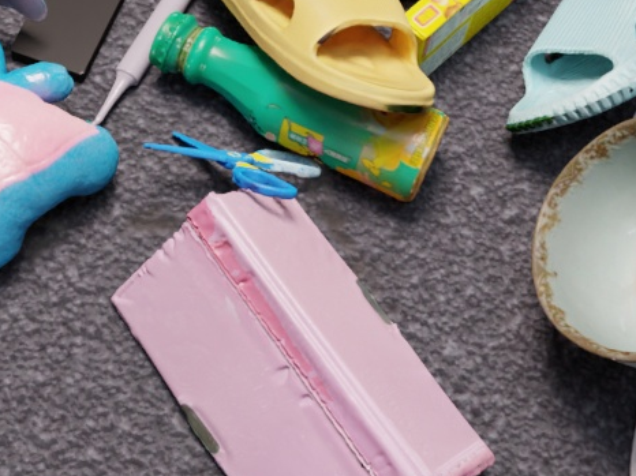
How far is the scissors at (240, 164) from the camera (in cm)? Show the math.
Edges: (145, 143), (309, 177)
Actual size parallel to the image plane ≈ 11.4 cm
Size in pixels = √((309 - 145)² + (177 - 143)²) = 167 px
Focal length ≈ 1250 px
Depth = focal length × actual size / size in pixels = 1250 × 11.4 / 167 = 85.3 cm
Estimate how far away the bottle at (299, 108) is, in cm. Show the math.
Edges: (154, 39), (433, 159)
Actual size parallel to the image plane ≈ 21.2 cm
Size in pixels = √((433 - 154)² + (159 - 39)²) = 304 px
Depth = focal length × actual size / size in pixels = 1250 × 21.2 / 304 = 87.2 cm
